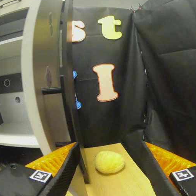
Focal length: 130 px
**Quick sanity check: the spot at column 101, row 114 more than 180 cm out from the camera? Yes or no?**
no

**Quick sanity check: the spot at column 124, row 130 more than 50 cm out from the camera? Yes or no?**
yes

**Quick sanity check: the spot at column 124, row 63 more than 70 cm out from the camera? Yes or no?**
yes

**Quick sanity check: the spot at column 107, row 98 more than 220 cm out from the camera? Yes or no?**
no

